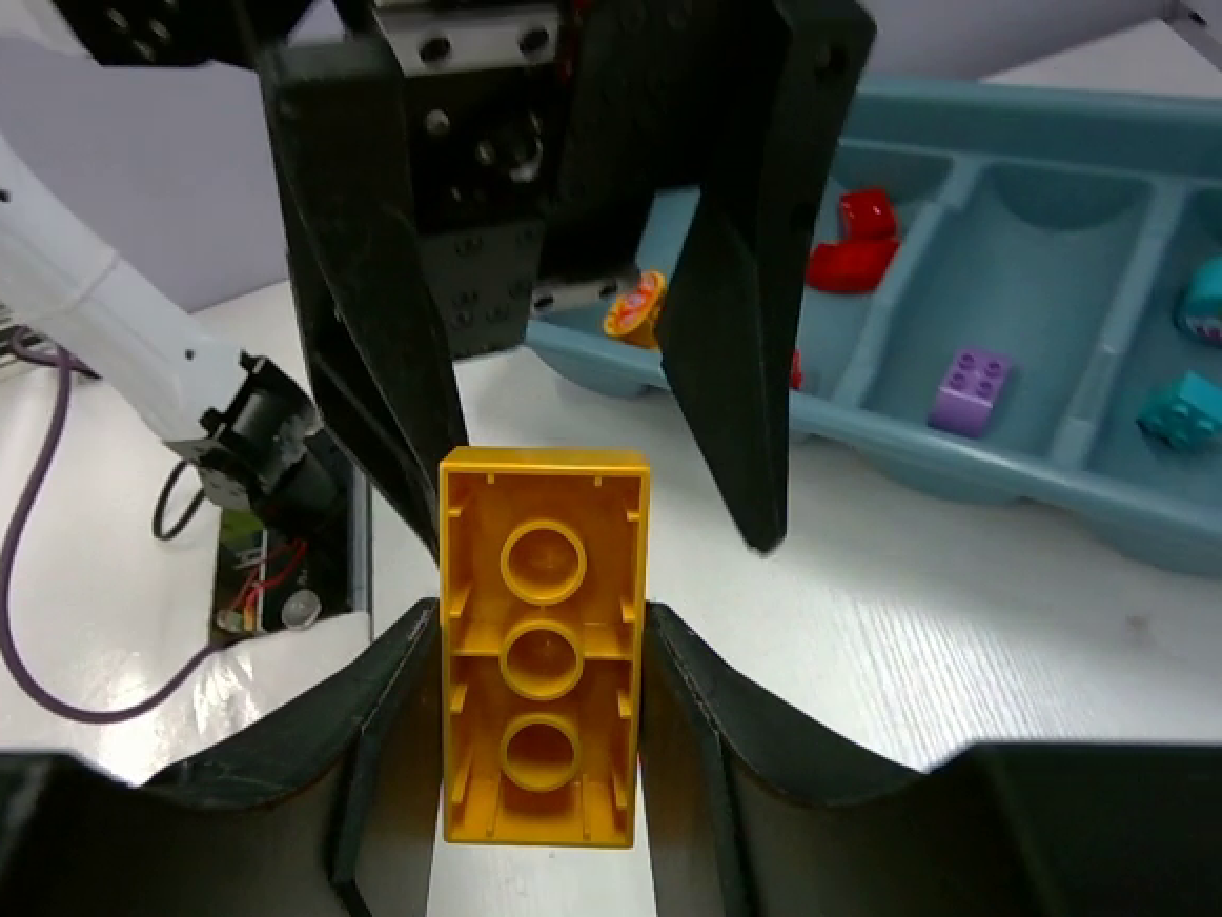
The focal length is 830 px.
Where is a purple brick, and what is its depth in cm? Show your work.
Pixel: (976, 377)
Edge pixels: (944, 380), (996, 403)
Apparent size = √((996 - 944)² + (403 - 380)²) = 57 px
True size ≈ 3.2 cm
Distance from the camera = focal length · true size / apparent size = 830 · 3.2 / 57 = 46.6 cm
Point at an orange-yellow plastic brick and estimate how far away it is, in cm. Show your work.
Pixel: (541, 524)
Edge pixels: (533, 842), (546, 449)
Apparent size = √((546 - 533)² + (842 - 449)²) = 393 px
True size ≈ 6.4 cm
Distance from the camera = focal length · true size / apparent size = 830 · 6.4 / 393 = 13.5 cm
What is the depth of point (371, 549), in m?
0.61
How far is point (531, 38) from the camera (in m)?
0.15
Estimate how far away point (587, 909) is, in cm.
43.5
